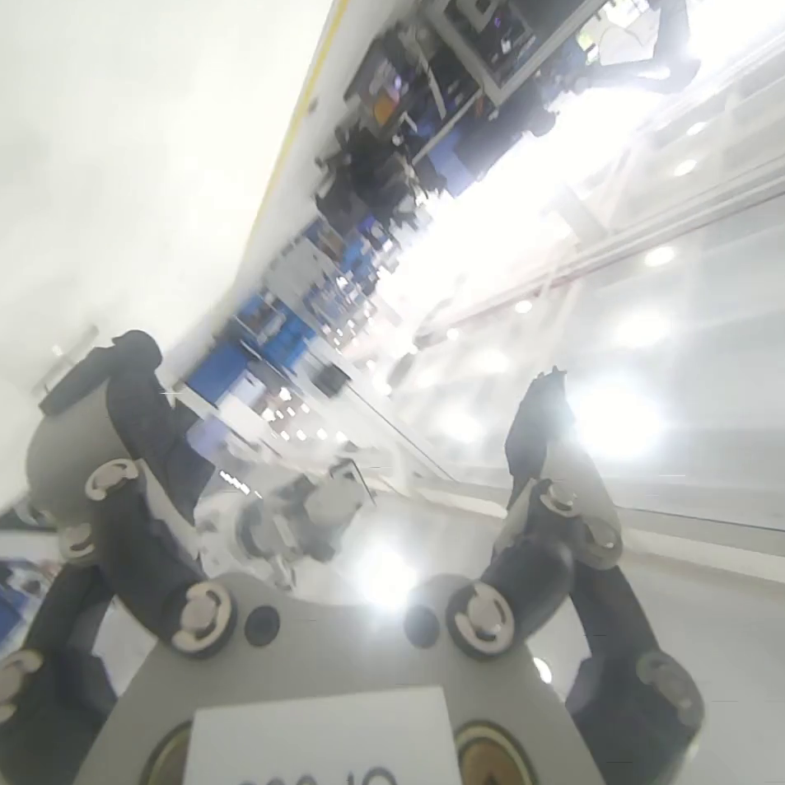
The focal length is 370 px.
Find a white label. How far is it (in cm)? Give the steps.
Pixel: (359, 746)
Endpoints: (190, 744), (454, 744)
Size in pixels = 454 - 190 = 264 px
Real size ~ 3.4 cm
Distance from the camera = focal length * real size / size in pixels = 370 * 3.4 / 264 = 4.8 cm
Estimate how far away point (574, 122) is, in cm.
516.1
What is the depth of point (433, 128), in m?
2.995
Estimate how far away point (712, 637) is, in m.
3.542
